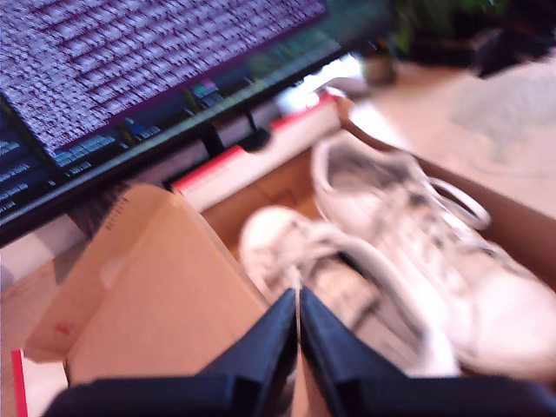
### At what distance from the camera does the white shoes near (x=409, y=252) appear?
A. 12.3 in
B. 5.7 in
A

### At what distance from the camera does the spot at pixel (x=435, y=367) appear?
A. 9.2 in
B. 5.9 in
A

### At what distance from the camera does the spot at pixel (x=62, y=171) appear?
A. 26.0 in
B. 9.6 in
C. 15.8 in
C

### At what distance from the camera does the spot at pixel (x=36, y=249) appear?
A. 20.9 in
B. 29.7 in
A

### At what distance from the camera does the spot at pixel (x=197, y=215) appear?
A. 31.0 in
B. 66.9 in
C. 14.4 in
C

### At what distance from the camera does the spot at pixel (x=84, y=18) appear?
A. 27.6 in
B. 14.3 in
B

